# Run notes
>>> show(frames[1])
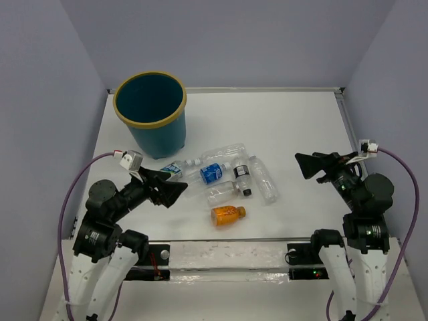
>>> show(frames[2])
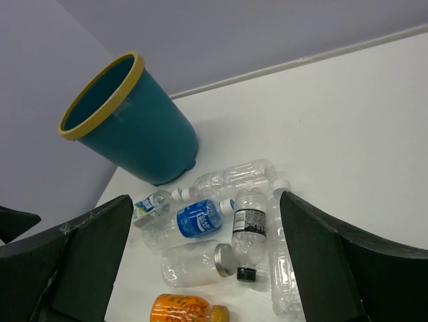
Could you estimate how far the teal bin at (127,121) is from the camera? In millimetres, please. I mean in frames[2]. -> 535 mm
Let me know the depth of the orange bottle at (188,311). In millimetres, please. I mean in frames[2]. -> 403 mm
